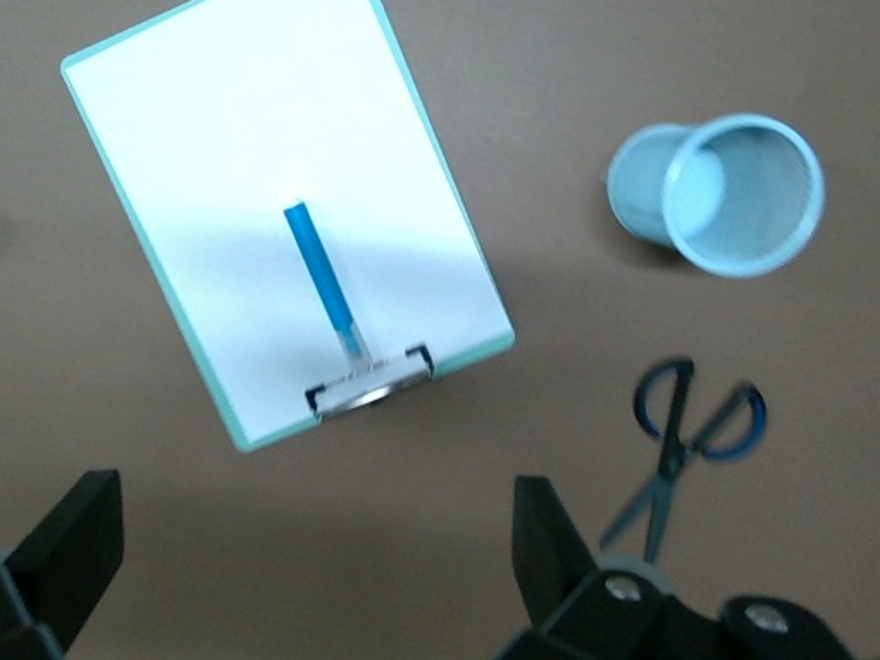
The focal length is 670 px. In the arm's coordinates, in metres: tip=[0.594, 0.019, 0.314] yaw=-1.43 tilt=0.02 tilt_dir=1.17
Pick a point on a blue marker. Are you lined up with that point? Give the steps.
Blue marker: pixel (300, 221)
Spot straight below the gripper: (354, 285)
Offset right in the image ≈ -0.036 m
Offset up in the image ≈ 0.047 m
Image right, in the arm's axes = (cos(yaw), sin(yaw)) = (cos(-1.43), sin(-1.43)) = (0.140, -0.990)
Image up, in the arm's axes = (-sin(yaw), cos(yaw)) = (0.990, 0.140)
Move = offset right × image right + offset up × image up = -0.036 × (0.140, -0.990) + 0.047 × (0.990, 0.140) = (0.041, 0.042) m
Target = tip + move = (0.594, 0.019) + (0.041, 0.042) = (0.635, 0.061) m
Distance to move = √(0.041² + 0.042²) = 0.059 m
Lined up (within 0.02 m)? 0.059 ≥ 0.02, so no
